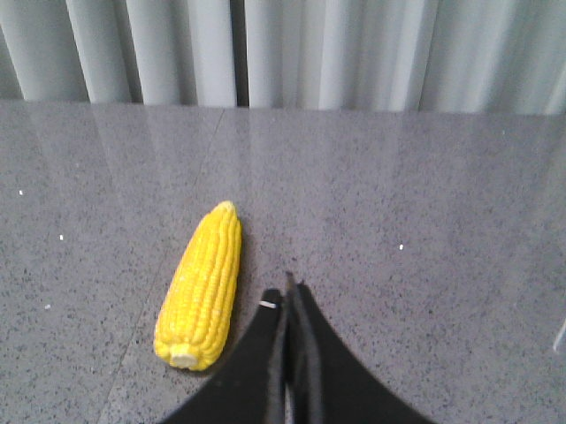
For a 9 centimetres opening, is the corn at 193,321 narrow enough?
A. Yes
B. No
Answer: A. Yes
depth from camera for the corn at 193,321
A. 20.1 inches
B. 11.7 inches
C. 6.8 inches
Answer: B. 11.7 inches
